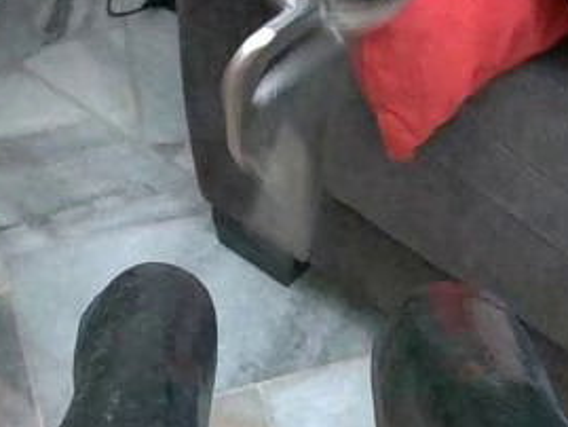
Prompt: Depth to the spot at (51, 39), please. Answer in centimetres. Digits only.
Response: 141

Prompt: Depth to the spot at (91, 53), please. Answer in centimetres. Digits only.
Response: 140

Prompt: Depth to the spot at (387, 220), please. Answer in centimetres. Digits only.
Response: 85

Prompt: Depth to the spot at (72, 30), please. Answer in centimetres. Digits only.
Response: 143

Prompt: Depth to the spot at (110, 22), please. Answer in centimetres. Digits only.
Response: 146

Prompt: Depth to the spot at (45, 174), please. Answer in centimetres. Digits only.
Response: 120

